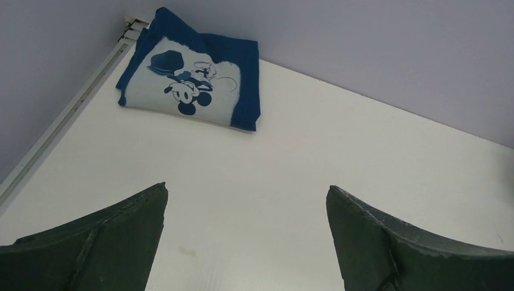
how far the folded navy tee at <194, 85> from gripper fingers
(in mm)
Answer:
338 millimeters
